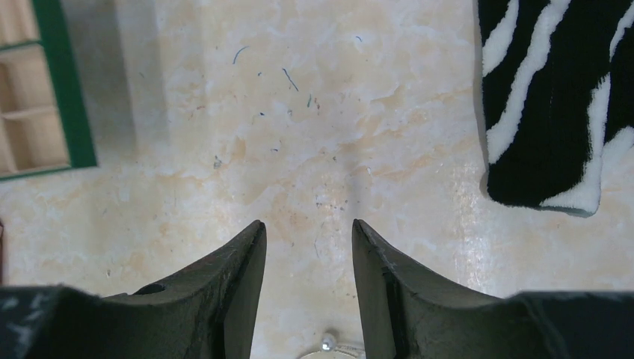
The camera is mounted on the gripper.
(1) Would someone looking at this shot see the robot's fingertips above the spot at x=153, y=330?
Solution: Yes
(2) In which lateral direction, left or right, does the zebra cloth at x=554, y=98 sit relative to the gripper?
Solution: Right
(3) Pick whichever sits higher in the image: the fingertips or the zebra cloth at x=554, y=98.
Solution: The zebra cloth at x=554, y=98
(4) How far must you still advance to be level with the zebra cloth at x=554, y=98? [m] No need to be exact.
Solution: About 0.09 metres
